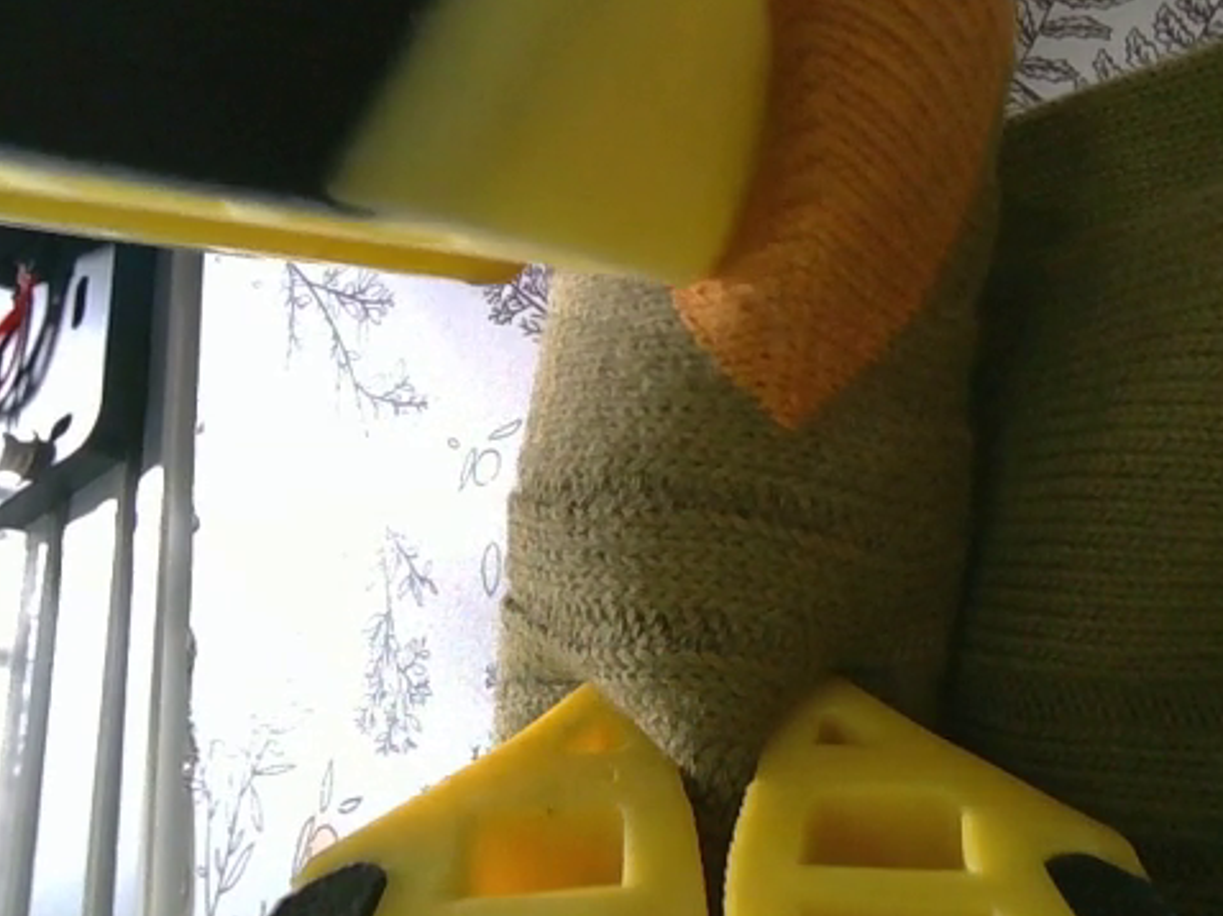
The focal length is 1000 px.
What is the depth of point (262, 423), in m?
0.201
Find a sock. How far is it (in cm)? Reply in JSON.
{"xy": [738, 525], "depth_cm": 8.0}
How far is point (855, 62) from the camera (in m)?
0.072
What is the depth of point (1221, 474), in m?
0.085
